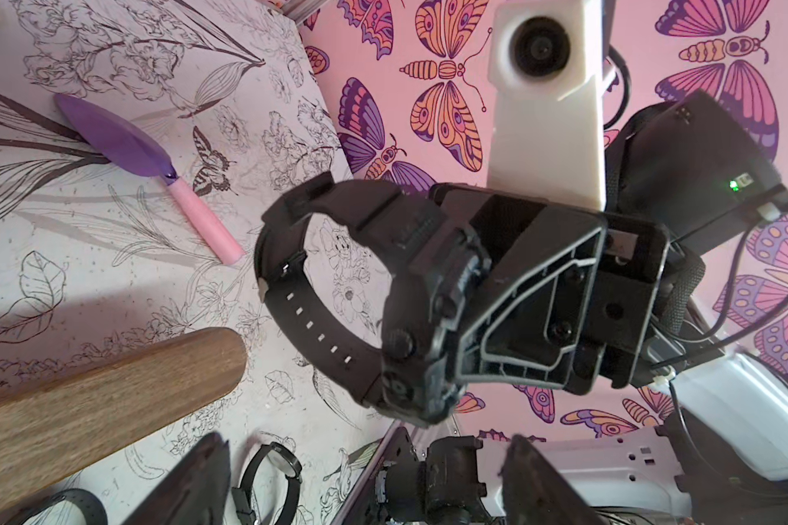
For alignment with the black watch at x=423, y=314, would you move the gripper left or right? Right
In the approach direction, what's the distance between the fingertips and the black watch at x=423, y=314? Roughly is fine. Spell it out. Two centimetres
